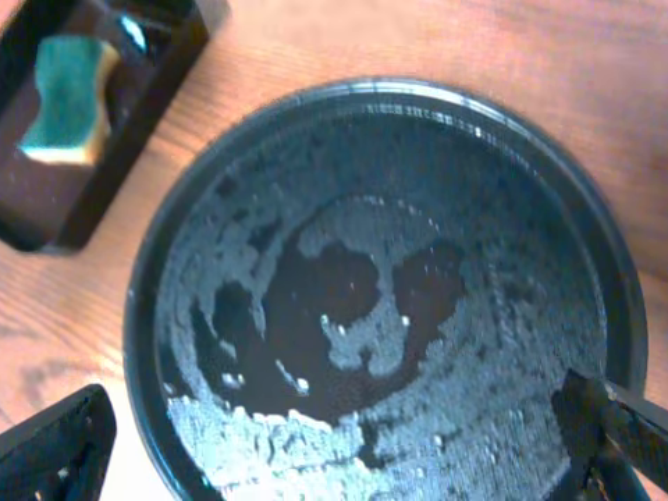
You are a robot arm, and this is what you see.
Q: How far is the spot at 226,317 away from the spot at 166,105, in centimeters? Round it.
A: 20 centimeters or so.
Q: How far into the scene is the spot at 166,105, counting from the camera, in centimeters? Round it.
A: I'd estimate 40 centimeters.
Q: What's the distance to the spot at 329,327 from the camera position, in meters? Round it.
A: 0.33 meters, roughly.
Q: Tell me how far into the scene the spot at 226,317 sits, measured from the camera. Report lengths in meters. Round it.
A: I'd estimate 0.35 meters.
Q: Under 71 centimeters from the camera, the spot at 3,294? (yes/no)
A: yes
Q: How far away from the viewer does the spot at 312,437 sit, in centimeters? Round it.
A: I'd estimate 31 centimeters.
